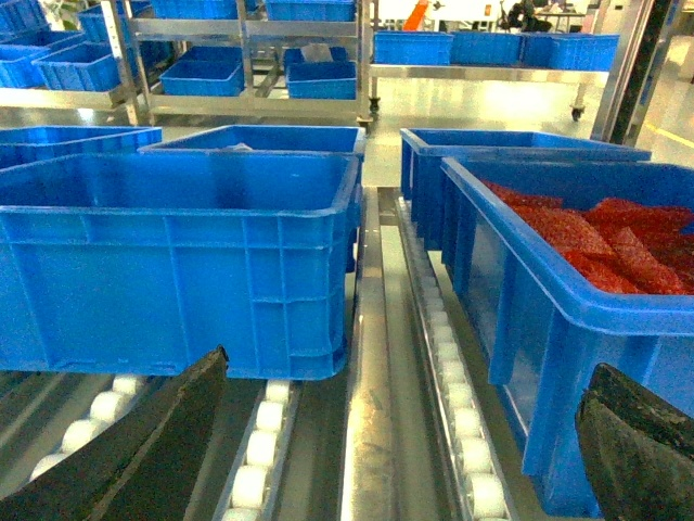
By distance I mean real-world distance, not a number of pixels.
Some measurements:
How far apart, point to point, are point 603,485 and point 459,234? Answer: 0.486 meters
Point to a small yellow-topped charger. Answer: not in the image
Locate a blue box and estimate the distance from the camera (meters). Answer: 179,261, 0.357 meters
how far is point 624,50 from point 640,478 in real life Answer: 0.974 meters
